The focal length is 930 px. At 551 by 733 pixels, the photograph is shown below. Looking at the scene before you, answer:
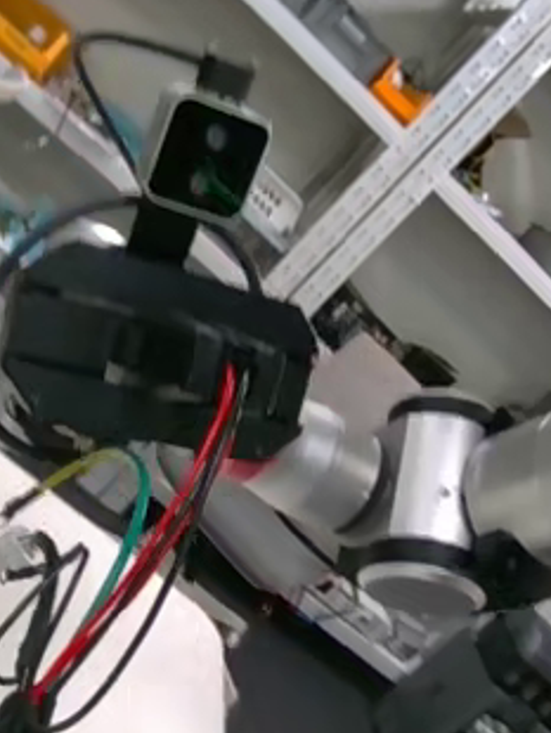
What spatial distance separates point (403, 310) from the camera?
2776 millimetres

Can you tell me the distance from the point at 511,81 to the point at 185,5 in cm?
81.7

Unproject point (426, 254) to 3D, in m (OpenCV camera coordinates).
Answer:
(0.432, -0.317, 2.745)

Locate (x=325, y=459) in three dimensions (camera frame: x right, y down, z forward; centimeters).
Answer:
(2.6, 5.1, 49.7)

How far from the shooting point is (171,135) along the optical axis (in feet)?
1.171

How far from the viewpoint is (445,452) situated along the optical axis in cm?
51.4

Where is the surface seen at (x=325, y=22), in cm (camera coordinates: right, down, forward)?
(11.3, -80.4, 227.3)

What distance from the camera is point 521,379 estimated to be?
2.857m

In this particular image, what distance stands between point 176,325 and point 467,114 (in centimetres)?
208.1

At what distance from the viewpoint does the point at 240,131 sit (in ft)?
1.178

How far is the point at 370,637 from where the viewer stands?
3076mm

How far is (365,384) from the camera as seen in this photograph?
89.15 inches

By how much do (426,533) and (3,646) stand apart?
1.423ft

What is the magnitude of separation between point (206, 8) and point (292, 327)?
221.7 centimetres

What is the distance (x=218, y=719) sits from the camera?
94.3 cm

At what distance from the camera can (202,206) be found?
37.0cm
